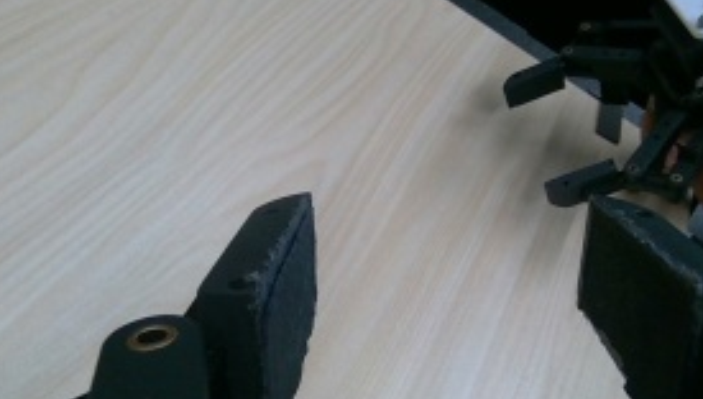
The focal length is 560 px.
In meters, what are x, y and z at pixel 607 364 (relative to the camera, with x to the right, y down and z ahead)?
(0.145, 0.094, 0.302)

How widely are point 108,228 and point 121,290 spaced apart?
0.031m

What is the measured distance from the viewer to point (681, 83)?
301mm

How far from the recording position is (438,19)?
1.409ft

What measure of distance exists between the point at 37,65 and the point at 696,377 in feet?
1.072

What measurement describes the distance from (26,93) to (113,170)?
6.1 centimetres

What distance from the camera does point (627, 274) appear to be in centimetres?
8.2

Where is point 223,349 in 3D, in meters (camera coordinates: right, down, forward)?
(-0.016, 0.019, 0.073)

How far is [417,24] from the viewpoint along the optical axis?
0.419m

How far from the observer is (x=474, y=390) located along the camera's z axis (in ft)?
0.891

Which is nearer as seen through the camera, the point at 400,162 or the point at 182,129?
the point at 182,129

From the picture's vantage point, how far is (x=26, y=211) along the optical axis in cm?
25.9

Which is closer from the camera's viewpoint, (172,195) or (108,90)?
(172,195)

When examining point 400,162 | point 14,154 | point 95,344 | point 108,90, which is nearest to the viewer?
point 95,344

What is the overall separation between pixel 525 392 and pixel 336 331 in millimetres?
104

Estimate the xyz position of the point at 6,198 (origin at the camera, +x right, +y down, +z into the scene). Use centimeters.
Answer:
(-15.2, -0.1, 26.0)

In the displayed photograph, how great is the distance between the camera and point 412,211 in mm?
321

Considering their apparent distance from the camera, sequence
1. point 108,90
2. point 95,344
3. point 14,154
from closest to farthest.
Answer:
1. point 95,344
2. point 14,154
3. point 108,90

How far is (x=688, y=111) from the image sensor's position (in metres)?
0.297

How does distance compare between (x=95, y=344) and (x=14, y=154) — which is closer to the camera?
(x=95, y=344)

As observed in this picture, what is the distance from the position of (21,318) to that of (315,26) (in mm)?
249

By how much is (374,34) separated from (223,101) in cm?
13.0

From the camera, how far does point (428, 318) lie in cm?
28.6
